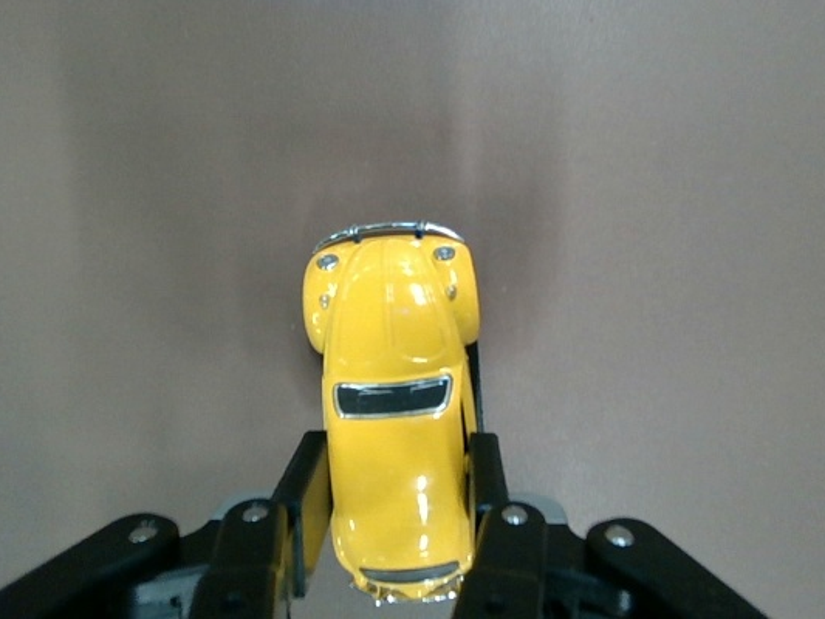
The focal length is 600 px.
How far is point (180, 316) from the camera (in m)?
0.176
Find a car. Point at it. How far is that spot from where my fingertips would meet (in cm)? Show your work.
Where the fingertips would meet: pixel (404, 468), depth ≈ 16.4 cm
Car: pixel (389, 290), depth ≈ 14.4 cm
Ahead = object depth - fingertip depth = 14.4 - 16.4 = -2.0 cm
Right of the fingertips ≈ -0.2 cm
Down from the fingertips ≈ -5.0 cm
Straight-line distance = √(ahead² + right² + down²) = √((-2.0)² + (-0.2)² + (-5.0)²) = 5.4 cm
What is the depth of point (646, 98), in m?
0.168
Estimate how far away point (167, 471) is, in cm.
18.2
